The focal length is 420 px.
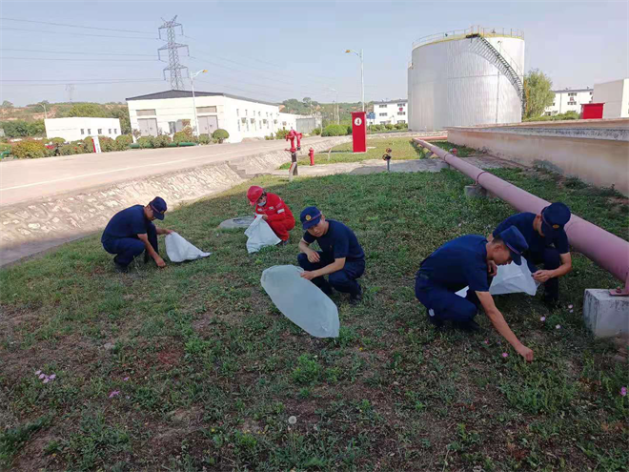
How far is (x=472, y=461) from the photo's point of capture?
2.14 meters

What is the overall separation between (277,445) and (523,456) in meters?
1.26

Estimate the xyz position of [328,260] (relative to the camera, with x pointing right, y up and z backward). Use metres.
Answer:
(0.13, -0.24, -4.14)

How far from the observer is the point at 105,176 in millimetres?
12352

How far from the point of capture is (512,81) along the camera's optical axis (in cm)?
4122

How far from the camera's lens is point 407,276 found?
454cm

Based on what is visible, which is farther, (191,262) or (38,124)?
(38,124)

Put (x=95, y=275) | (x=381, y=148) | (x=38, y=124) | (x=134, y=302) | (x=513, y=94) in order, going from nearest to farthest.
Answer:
1. (x=134, y=302)
2. (x=95, y=275)
3. (x=381, y=148)
4. (x=513, y=94)
5. (x=38, y=124)

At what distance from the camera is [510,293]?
3697 mm

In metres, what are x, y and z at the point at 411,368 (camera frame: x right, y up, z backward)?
(0.66, -0.91, -2.91)

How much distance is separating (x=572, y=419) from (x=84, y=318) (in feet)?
13.1

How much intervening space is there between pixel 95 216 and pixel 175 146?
1151 inches

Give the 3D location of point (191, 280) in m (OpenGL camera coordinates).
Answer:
(-1.41, -0.51, -4.83)

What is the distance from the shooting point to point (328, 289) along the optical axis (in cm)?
420

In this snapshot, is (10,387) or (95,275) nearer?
(10,387)

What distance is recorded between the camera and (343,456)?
2211 mm

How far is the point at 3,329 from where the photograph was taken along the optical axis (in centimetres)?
392

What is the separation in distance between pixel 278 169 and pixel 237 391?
51.8 ft

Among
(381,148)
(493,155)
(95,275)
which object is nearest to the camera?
(95,275)

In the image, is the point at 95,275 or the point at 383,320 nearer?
the point at 383,320

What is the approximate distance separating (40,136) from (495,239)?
68654 millimetres

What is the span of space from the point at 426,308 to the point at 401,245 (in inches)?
76.4

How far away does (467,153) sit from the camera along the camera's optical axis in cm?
1789
